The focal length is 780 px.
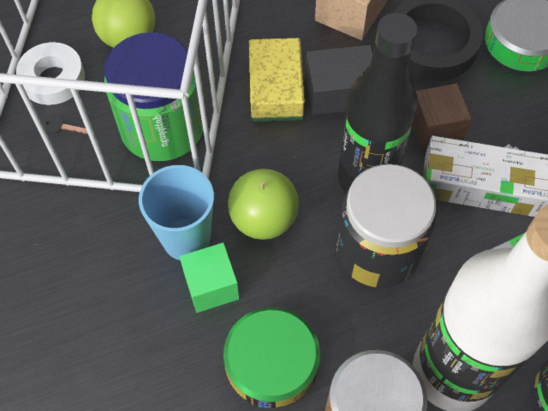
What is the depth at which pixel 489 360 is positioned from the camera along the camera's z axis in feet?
1.816

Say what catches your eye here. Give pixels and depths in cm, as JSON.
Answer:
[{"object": "box", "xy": [334, 76], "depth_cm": 80.7}, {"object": "sponge", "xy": [276, 80], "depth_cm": 81.7}, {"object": "jar", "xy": [385, 225], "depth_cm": 66.2}]

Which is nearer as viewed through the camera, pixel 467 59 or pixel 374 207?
pixel 374 207

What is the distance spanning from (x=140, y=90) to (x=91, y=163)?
0.203 meters

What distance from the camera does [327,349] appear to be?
2.359ft

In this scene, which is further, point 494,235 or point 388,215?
point 494,235

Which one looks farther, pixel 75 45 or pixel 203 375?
pixel 75 45

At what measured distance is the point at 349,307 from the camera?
73.7 cm

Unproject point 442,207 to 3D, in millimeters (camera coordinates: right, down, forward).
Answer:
(169, 2, 786)

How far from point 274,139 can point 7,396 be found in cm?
36.1

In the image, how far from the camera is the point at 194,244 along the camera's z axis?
72.3 centimetres

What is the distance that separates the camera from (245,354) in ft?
2.235

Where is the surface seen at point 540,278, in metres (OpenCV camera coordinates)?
(0.161, 0.044, 0.472)

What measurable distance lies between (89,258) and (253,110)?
0.737 feet

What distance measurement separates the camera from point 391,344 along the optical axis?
2.365 feet

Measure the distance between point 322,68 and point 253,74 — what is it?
72 millimetres

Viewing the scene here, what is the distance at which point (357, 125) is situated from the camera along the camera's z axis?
2.234ft

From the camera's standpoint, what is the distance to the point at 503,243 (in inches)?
29.08
